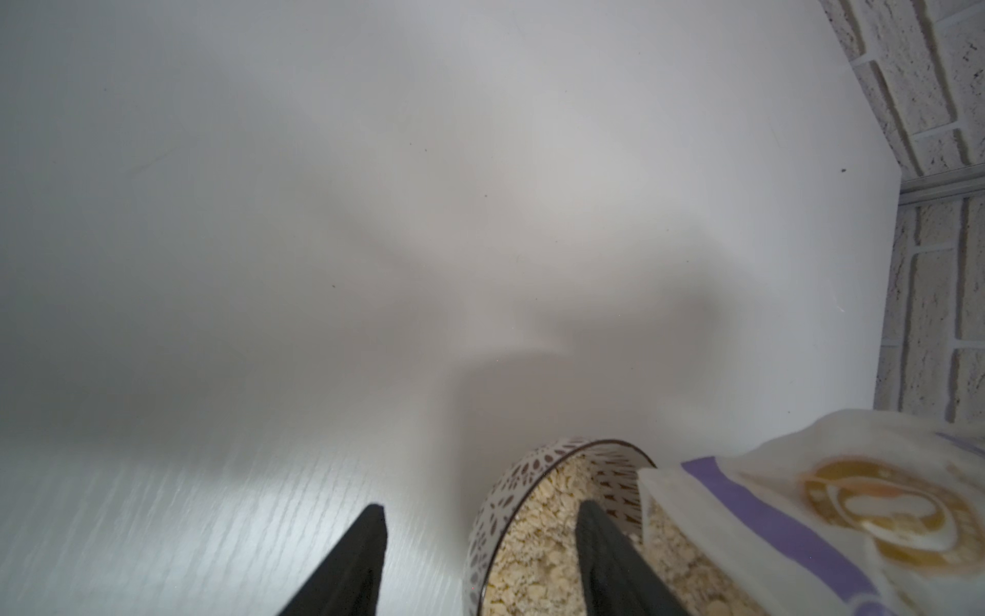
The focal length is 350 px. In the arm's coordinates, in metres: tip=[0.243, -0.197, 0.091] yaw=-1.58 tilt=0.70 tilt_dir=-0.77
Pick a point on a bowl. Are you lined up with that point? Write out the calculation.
Bowl: at (617, 456)
Spot straight below the gripper: (404, 431)
Offset right in the picture ≈ 0.088 m
Offset up in the picture ≈ -0.012 m
Picture right, in the arm's axes = (cos(yaw), sin(yaw)) = (cos(-1.58), sin(-1.58)) = (-0.009, -1.000)
Picture up, in the arm's axes = (-sin(yaw), cos(yaw)) = (1.000, -0.009)
Move = offset right * picture right + offset up * picture up = 0.088 * (-0.009, -1.000) + (-0.012) * (1.000, -0.009) = (-0.013, -0.088) m
Target = tip + move = (0.243, -0.197) + (-0.013, -0.088) = (0.230, -0.285) m
Distance to move = sqrt((-0.013)^2 + (-0.088)^2) = 0.089 m
Lined up (within 0.02 m)? 0.089 >= 0.02, so no
